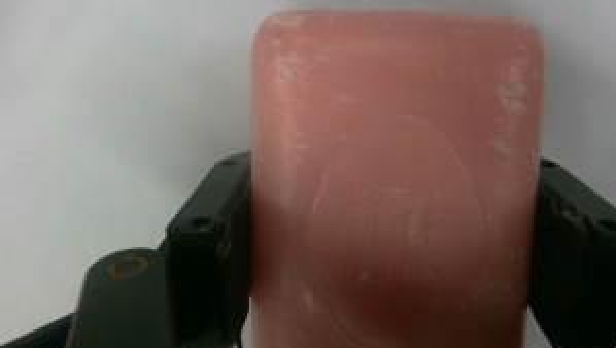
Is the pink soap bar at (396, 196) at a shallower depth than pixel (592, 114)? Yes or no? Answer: Yes
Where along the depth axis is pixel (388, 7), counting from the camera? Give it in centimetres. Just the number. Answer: 10.9
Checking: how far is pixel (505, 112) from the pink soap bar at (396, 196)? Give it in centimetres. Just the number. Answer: 2.1
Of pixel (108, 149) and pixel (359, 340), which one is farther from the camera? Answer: pixel (108, 149)
